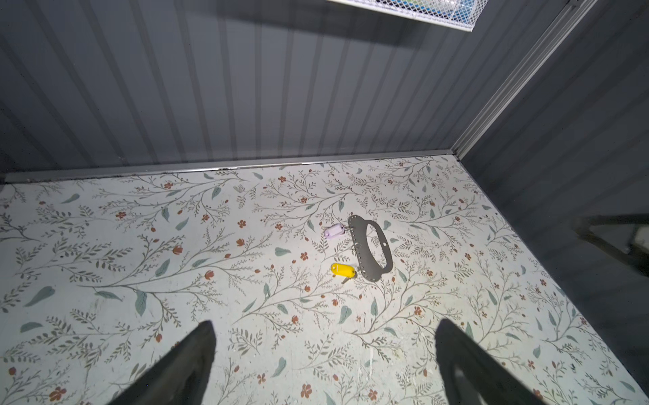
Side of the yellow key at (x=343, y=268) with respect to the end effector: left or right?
That's right.
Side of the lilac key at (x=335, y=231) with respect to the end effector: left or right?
That's right.
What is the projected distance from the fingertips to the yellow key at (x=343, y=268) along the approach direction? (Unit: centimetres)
Roughly 29 centimetres ahead of the tips.
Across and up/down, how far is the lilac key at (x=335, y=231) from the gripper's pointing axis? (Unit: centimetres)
To center the lilac key at (x=335, y=231) on the tool axis, the gripper moves 2 centimetres right and 19 centimetres down.
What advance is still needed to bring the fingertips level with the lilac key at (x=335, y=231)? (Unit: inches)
It's 14 inches.
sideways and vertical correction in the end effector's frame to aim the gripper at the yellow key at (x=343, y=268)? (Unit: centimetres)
It's 4 centimetres right and 23 centimetres down in the gripper's frame.
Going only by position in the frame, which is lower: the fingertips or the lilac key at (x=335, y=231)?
The fingertips are lower in the frame.
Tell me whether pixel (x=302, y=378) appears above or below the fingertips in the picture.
In the picture, pixel (x=302, y=378) is below the fingertips.
